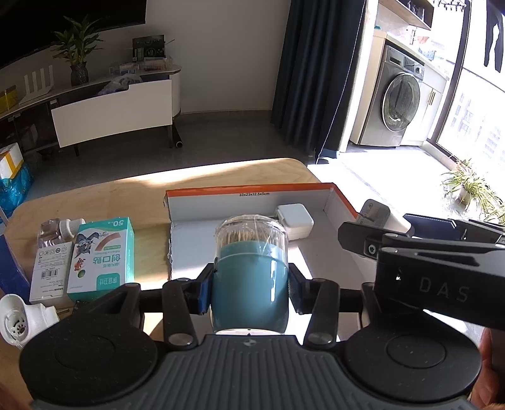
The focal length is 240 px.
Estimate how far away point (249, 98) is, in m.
1.31
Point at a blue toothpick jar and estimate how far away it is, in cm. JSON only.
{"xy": [249, 268], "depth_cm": 11.0}
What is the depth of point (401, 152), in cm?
162.8
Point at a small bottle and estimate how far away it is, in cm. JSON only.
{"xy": [50, 233], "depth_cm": 19.4}
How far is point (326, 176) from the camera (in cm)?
113.8
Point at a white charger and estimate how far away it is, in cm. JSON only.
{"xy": [295, 218], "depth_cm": 24.7}
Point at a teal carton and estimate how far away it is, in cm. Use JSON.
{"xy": [101, 252], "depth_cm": 18.1}
